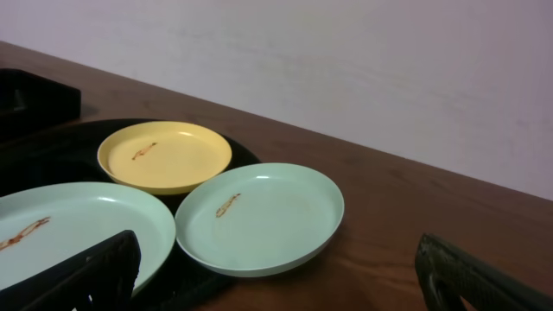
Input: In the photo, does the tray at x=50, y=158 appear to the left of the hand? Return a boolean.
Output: true
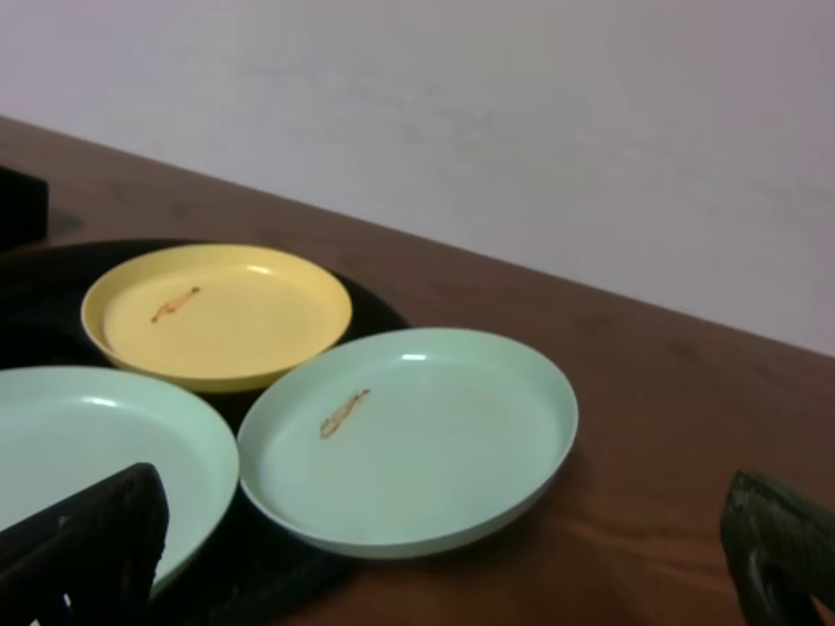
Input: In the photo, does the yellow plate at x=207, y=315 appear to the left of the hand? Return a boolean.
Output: true
